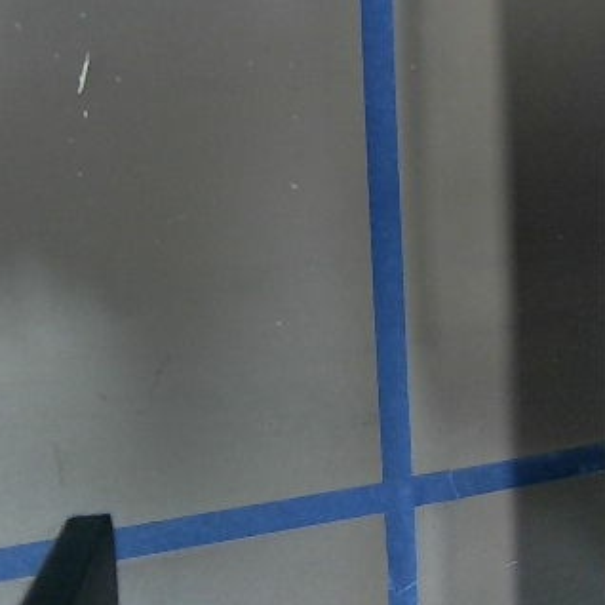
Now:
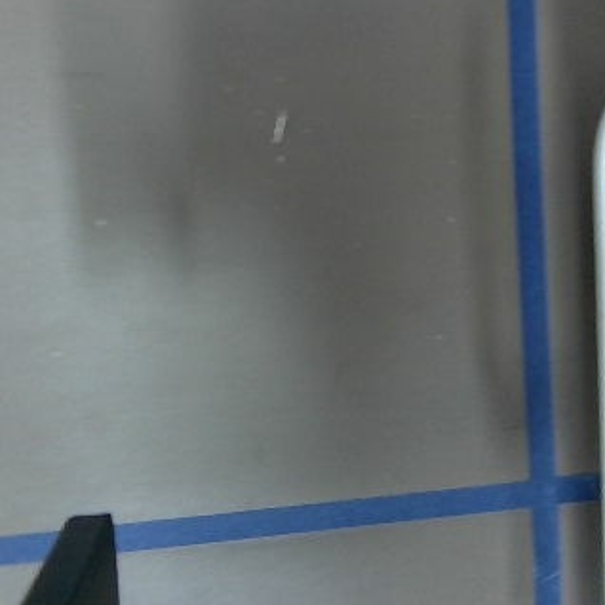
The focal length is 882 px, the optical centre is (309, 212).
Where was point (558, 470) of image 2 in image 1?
[415, 469]
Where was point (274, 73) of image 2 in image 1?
[74, 6]
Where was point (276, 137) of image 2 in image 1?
[81, 86]
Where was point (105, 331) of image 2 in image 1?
out of view
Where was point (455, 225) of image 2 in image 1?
[297, 193]
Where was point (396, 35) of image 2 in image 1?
out of view
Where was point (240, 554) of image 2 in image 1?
hidden
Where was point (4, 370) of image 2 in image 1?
out of view
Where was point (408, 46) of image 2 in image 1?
out of view
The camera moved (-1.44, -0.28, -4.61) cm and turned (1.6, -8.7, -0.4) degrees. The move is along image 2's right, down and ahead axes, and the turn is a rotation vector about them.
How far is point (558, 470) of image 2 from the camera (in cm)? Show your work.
Match in image 1: (415, 469)
Lens distortion: small
Corrected for the turn = (415, 469) rotated by (-1.6, 8.7, 0.4) degrees = (554, 506)
Shift in y = 506 - 470 = 36 px
Pixels from centre = 506 - 212 = 294 px
Depth = (focal length · move down - pixels from centre · move ahead) / shift = (882 · (-0.28) - 294 · (-4.61)) / 36 = (-246.96 - (-1355.34)) / 36 = 1108.38 / 36 = 30.8 cm
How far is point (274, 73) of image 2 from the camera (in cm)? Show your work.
Match in image 1: (74, 6)
Lens distortion: small
Corrected for the turn = (74, 6) rotated by (-1.6, 8.7, 0.4) degrees = (215, 36)
Shift in x = 215 - 274 = -59 px
Pixels from centre = 215 - 309 = -94 px
Depth = (focal length · move right - pixels from centre · move ahead) / shift = (882 · (-1.44) - (-94) · (-4.61)) / (-59) = (-1270.08 - 433.34) / (-59) = -1703.42 / (-59) = 28.9 cm
